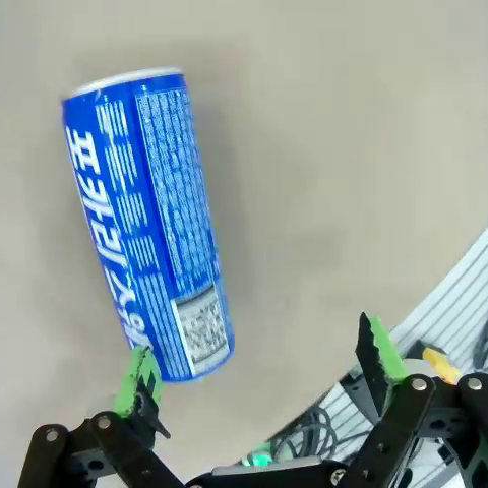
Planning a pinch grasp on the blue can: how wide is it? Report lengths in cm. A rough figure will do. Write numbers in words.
Five centimetres.
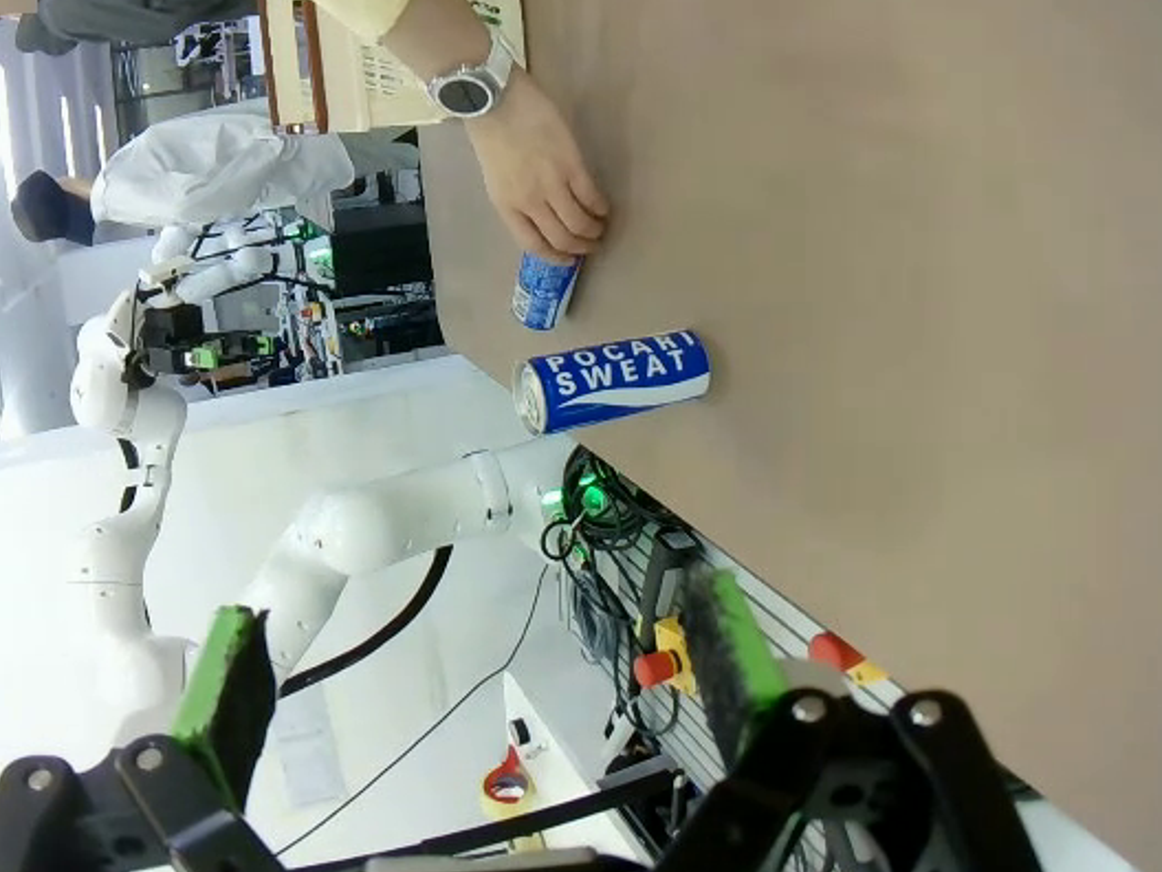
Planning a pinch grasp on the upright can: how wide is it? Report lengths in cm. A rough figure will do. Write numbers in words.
Five centimetres.
